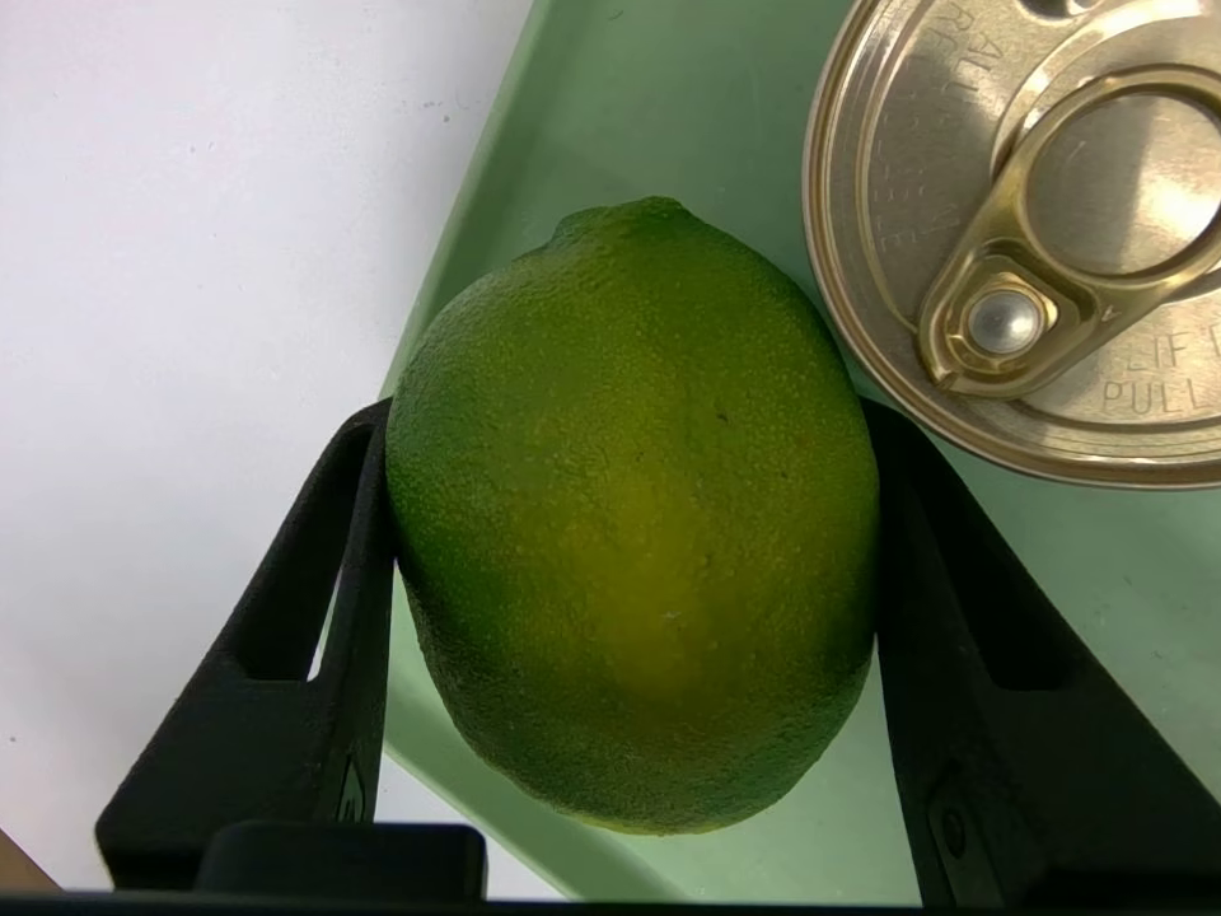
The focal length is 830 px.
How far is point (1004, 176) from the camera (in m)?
0.084
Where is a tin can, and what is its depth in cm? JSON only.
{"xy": [1102, 229], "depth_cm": 8.2}
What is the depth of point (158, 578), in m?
0.212
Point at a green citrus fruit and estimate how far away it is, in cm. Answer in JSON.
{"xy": [631, 508], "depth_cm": 8.6}
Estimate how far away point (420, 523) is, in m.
0.099
